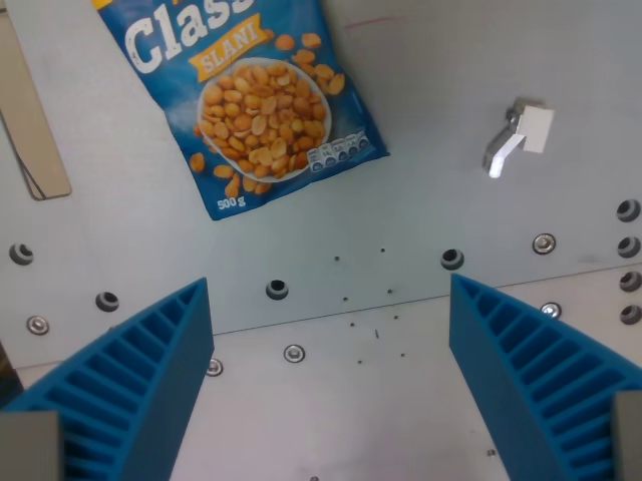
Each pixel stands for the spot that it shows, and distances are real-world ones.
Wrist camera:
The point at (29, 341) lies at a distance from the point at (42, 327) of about 0.7 inches.
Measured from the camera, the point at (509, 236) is 18.3 inches away.
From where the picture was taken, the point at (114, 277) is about 18.7 inches away.
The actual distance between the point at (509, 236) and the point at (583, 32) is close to 5.9 inches.
